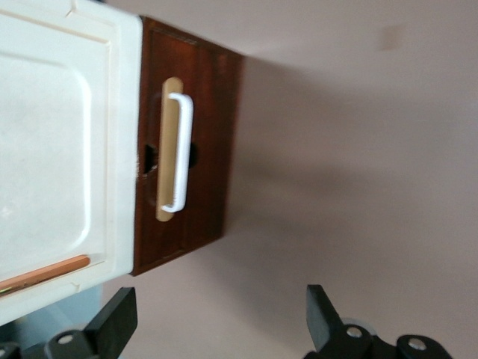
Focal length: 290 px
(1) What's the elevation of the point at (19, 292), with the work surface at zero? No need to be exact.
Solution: 0.35 m.
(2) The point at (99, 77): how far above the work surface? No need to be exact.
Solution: 0.25 m.
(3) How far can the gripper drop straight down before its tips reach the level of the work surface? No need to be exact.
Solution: 0.32 m.
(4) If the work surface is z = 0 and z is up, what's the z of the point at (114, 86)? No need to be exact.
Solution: 0.23 m.
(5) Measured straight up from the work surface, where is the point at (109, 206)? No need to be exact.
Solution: 0.24 m.
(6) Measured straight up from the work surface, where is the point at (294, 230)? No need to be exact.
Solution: 0.00 m.
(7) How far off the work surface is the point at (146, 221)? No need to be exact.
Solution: 0.19 m.
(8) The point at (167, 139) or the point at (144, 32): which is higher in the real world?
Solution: The point at (144, 32).
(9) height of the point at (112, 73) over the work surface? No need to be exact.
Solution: 0.24 m.
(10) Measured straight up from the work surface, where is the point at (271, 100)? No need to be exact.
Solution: 0.00 m.
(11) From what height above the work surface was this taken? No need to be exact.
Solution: 0.44 m.
